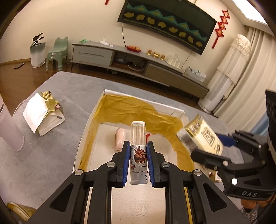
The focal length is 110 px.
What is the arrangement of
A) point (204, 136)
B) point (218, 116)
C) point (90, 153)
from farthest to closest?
point (218, 116) > point (90, 153) > point (204, 136)

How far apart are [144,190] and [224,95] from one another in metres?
2.097

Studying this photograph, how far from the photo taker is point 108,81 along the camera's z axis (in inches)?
19.62

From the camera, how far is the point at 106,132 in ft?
0.955

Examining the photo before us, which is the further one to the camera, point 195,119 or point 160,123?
point 160,123

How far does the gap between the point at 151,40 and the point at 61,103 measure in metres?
1.604

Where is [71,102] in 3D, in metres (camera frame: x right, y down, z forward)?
(-0.241, -0.052, 0.325)

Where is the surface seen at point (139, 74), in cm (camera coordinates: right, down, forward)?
(3.2, -60.0, 142.2)

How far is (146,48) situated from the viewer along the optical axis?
1.427 metres

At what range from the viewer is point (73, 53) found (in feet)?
3.627

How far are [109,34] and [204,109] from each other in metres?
2.124

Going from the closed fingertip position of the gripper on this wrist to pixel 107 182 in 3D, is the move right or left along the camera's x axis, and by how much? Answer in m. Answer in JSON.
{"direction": "left", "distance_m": 0.020}

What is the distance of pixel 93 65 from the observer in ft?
4.203

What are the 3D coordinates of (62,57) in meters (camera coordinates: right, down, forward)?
(-1.173, -0.913, 1.131)

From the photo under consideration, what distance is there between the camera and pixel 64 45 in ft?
3.649

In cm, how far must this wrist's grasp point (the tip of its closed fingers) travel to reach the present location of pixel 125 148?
2.8

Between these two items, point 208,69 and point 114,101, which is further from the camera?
point 208,69

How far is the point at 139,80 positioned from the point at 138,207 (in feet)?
5.532

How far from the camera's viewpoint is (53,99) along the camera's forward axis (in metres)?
0.241

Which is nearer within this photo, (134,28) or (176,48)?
(134,28)

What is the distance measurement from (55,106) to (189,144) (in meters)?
0.318

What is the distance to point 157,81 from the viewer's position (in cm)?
145.9

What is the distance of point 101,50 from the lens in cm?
113.3

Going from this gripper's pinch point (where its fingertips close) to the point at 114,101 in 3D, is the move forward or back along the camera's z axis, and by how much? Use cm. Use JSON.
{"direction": "forward", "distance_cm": 12.2}

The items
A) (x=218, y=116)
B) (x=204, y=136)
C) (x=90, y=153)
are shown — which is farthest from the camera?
(x=218, y=116)

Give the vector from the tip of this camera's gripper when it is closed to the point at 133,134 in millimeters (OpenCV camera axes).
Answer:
(-6, -13, 1)

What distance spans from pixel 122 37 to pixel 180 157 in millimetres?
1715
